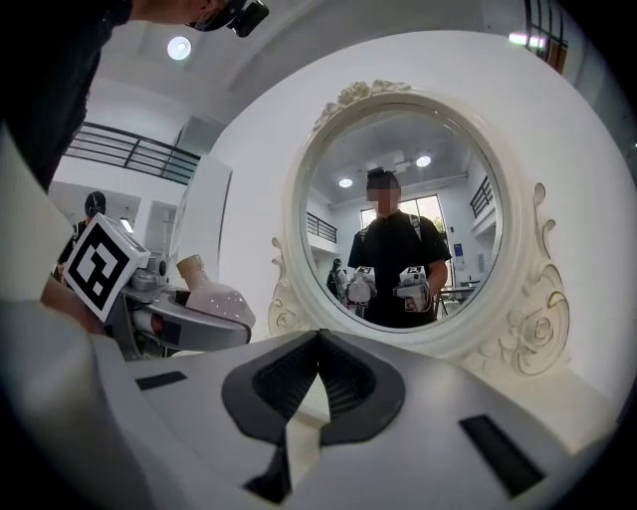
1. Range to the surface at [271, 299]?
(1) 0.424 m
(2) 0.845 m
(1) 0.424 m
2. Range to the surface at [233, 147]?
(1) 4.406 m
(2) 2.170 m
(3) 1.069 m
(3) 1.069 m
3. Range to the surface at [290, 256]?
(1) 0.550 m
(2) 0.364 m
(2) 0.364 m
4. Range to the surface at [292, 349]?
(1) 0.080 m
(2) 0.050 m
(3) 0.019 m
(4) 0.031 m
(1) 0.080 m
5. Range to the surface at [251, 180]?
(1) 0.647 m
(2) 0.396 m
(1) 0.647 m
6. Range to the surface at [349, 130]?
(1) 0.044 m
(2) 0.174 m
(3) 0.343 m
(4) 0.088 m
(3) 0.343 m
